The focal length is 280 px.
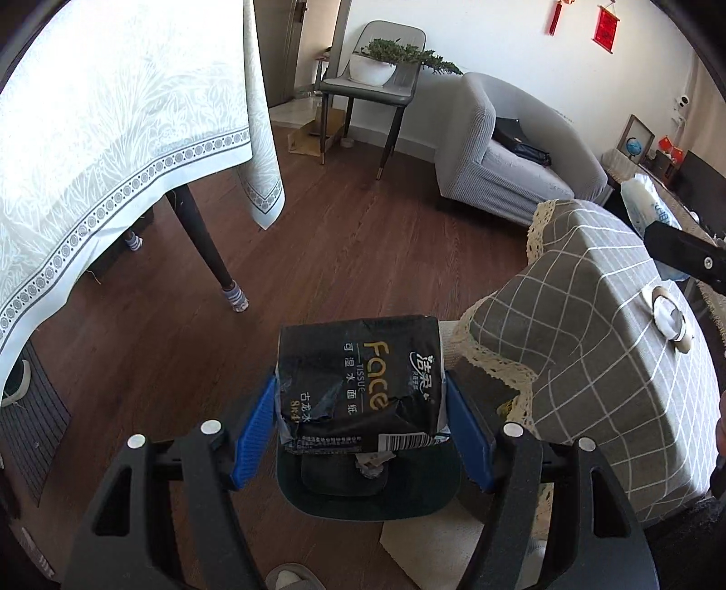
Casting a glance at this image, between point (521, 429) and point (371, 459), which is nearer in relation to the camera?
point (521, 429)

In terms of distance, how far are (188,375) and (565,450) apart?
0.69m

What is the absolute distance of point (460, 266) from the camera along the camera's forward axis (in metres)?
0.95

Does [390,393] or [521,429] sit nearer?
[521,429]

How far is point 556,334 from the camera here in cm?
23.5

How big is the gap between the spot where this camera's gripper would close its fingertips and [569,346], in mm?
229

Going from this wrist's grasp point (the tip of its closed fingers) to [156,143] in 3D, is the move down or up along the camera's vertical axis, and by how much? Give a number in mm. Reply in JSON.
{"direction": "up", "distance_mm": 211}

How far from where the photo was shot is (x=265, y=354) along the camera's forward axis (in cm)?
63.2

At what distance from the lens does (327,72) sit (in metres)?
1.25

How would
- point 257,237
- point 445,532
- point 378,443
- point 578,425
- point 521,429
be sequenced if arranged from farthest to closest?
point 257,237 > point 445,532 > point 578,425 > point 378,443 > point 521,429

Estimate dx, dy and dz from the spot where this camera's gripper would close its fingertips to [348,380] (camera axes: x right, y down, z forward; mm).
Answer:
(-5, -3, -23)

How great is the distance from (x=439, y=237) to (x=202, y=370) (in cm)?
92.0

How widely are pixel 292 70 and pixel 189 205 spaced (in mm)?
2466

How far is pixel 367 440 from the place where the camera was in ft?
0.33

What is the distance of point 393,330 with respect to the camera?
0.12 metres

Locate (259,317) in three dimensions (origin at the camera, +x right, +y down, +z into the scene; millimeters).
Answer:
(-262, 42, 689)

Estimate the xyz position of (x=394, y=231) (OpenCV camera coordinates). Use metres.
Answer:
(0.123, -0.257, 1.005)

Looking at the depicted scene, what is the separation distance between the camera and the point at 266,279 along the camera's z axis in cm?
76.8

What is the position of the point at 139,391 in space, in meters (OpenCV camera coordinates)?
(-0.537, 0.220, 0.493)

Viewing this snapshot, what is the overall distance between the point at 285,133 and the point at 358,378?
1853 millimetres

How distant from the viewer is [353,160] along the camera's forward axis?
134.0 centimetres

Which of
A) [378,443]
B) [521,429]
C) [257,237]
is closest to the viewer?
[521,429]

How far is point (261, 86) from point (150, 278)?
2.268 ft

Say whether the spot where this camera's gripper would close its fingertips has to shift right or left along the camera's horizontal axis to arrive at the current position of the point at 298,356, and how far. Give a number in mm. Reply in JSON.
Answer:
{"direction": "left", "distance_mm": 25}

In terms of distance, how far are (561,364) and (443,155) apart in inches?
43.62

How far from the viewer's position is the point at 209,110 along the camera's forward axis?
0.24m
